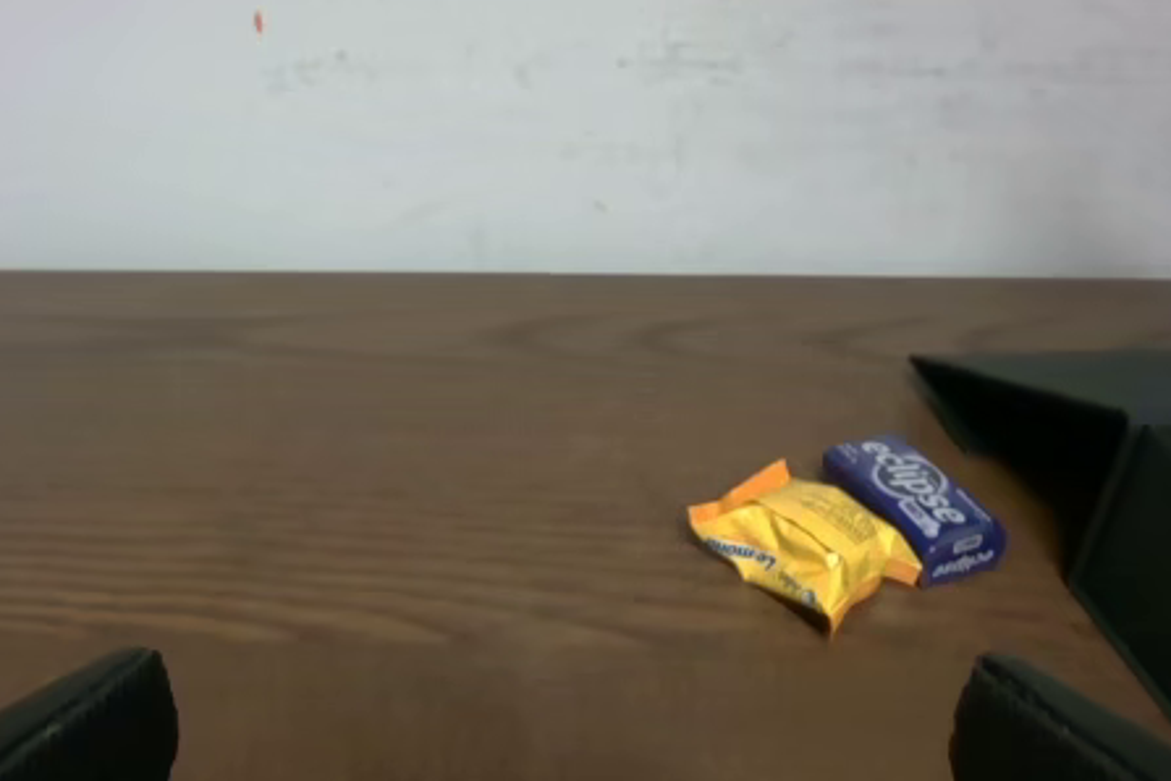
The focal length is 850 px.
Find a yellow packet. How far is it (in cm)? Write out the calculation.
Location: (797, 535)
Opposite edges: (775, 594), (836, 487)
Size in the image = √((836 - 775)² + (594 - 487)²) = 123 px
True size ≈ 5.2 cm
Distance = focal length · true size / size in the image = 850 · 5.2 / 123 = 35.9 cm
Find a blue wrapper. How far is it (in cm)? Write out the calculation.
Location: (878, 470)
Opposite edges: (861, 441), (974, 570)
Size in the image = √((974 - 861)² + (570 - 441)²) = 171 px
True size ≈ 7.1 cm
Distance = focal length · true size / size in the image = 850 · 7.1 / 171 = 35.3 cm
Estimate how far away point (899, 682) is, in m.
0.303
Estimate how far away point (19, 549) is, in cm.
36.1
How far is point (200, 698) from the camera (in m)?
0.296
